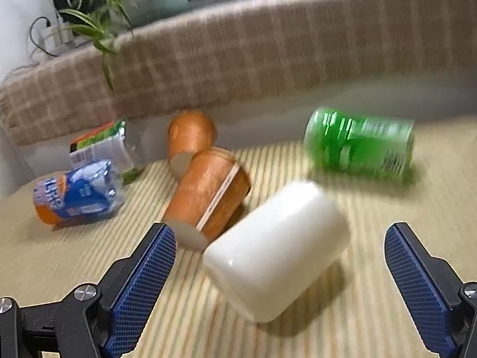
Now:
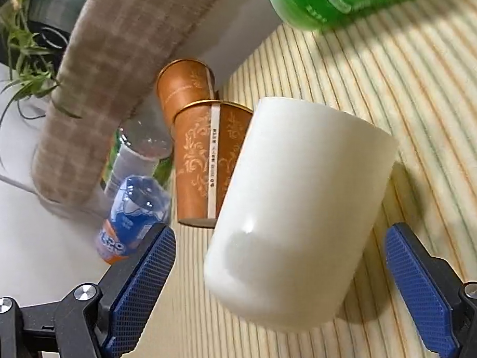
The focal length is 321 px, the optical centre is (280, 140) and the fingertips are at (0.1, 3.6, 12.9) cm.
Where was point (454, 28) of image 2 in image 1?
[402, 207]
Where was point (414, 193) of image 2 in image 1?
[340, 277]
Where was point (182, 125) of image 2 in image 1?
[207, 161]
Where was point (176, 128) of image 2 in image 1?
[198, 160]
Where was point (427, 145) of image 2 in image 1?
[357, 256]
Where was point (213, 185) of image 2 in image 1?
[210, 211]
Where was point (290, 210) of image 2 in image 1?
[297, 240]
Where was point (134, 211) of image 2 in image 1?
[99, 187]
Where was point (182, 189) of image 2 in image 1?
[185, 199]
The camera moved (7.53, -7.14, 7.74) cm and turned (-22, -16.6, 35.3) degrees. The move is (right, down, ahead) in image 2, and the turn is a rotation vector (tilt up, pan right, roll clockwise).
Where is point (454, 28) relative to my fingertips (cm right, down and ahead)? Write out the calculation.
Same point in image 1: (402, 207)
Lens distortion: too large to triangulate
Depth by eye ≈ 15.9 cm
Right of the camera ≈ 10.2 cm
Down from the camera ≈ -6.6 cm
Offset = (right, down, depth) - fingertips = (10.2, -6.6, 15.9) - (0.1, 3.6, 12.9) = (10.1, -10.2, 3.0) cm
Between the fingers? no
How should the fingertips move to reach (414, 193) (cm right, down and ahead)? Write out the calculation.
Same point in image 1: (340, 277)
Lens distortion: large, but it mostly cancels out here
Without the rotation = (340, 277) rotated by (22, 16.6, -35.3) degrees = (471, 69)
Disparity in y = 69 - 193 = -124 px
Pixels from centre = 69 - 140 = -71 px
Depth = (focal length * move down - pixels from centre * move ahead) / disparity = (321 * (-7.14) - (-71) * 7.74) / (-124) = (-2291.94 - (-549.54)) / (-124) = -1742.4 / (-124) = 14.1 cm
Right of the camera ≈ 6.3 cm
Down from the camera ≈ 2.5 cm
Offset = (right, down, depth) - fingertips = (6.3, 2.5, 14.1) - (0.1, 3.6, 12.9) = (6.2, -1.1, 1.2) cm
Between the fingers? no
